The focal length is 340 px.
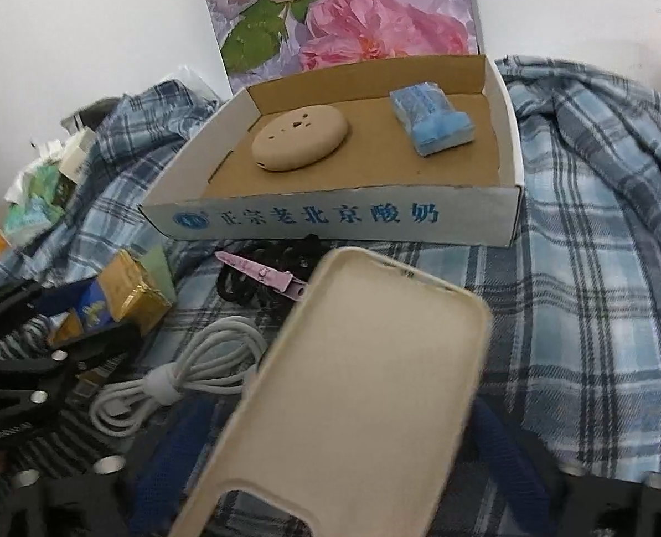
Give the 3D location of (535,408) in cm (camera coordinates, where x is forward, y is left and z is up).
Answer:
(9.9, -7.4, -4.9)

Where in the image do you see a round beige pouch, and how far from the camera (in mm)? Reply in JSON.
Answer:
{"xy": [299, 145], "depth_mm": 238}

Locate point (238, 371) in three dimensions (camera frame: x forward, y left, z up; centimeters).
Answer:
(14.6, 4.2, -4.6)

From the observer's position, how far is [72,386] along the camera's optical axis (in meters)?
0.120

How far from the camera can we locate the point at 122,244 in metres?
0.284

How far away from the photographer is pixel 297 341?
4.66 inches

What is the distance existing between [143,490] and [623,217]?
0.779 feet

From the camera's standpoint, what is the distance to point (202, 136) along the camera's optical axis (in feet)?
0.872

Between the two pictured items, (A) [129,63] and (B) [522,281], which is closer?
(B) [522,281]

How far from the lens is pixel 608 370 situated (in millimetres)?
97

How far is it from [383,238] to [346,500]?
12.4 cm

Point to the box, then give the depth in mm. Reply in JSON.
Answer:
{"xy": [339, 216], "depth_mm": 167}

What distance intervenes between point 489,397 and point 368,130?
0.211 m

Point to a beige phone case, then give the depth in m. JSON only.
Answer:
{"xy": [339, 429], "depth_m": 0.100}

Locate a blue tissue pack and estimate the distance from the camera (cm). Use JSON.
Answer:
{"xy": [430, 119], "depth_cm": 19.6}

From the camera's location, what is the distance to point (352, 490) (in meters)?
0.089

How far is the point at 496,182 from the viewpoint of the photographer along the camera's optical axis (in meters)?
0.180

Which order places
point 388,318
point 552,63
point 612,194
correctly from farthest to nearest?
1. point 552,63
2. point 612,194
3. point 388,318

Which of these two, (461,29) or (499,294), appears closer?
(499,294)

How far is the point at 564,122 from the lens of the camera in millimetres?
172

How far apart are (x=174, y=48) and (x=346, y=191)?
0.472 meters
